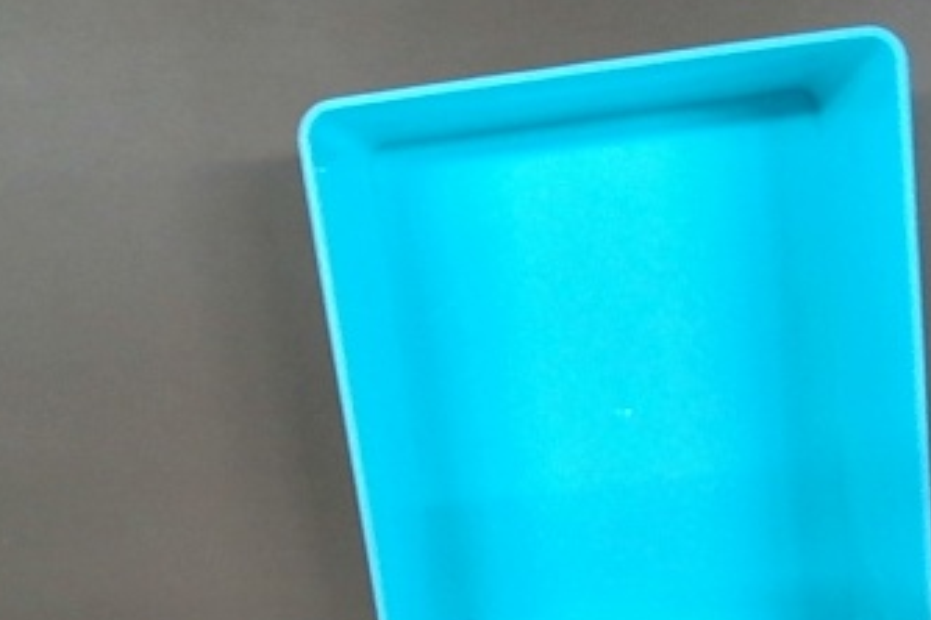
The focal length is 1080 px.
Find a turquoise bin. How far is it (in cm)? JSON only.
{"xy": [621, 287], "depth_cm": 53.9}
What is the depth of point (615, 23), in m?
0.52
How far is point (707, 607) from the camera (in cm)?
57.0
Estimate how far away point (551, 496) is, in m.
0.56
